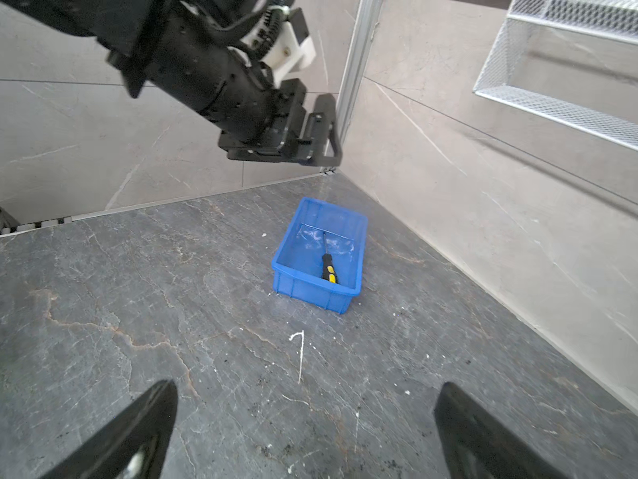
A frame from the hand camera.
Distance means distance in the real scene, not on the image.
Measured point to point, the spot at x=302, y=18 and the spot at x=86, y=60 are 387 mm apart.
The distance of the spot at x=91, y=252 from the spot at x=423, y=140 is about 657 mm.
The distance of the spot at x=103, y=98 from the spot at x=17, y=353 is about 386 mm.
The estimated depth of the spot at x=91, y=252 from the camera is 405 mm.
